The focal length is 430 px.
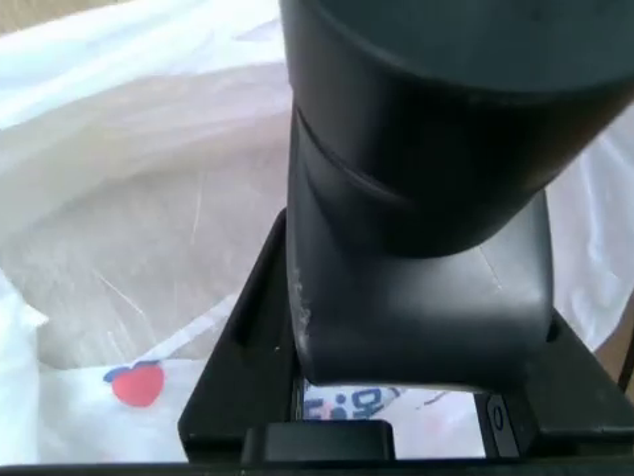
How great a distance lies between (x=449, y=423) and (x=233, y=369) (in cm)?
19.6

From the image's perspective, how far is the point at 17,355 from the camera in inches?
7.83

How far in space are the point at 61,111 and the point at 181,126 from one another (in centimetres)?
6.1

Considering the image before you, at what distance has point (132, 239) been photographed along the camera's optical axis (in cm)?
25.6

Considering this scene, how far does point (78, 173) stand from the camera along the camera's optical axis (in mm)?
250

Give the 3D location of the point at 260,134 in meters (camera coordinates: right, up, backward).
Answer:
(-0.035, 0.065, -0.271)

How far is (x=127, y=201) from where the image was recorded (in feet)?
0.85

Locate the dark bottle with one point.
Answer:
(447,172)

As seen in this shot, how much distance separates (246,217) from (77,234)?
9.7 cm

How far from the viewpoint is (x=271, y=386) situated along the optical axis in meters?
0.07

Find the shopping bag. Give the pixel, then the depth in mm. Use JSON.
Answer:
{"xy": [74, 198], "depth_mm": 252}

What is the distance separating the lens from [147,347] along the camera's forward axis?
249 mm

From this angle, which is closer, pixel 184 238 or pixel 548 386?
pixel 548 386

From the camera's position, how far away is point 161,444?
230 millimetres

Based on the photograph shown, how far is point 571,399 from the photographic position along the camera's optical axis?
0.07 metres

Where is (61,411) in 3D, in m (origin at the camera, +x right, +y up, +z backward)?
(-0.134, -0.092, -0.233)

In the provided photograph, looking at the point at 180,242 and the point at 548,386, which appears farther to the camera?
the point at 180,242

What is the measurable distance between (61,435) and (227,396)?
20.5cm

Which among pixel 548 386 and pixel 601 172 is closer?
pixel 548 386
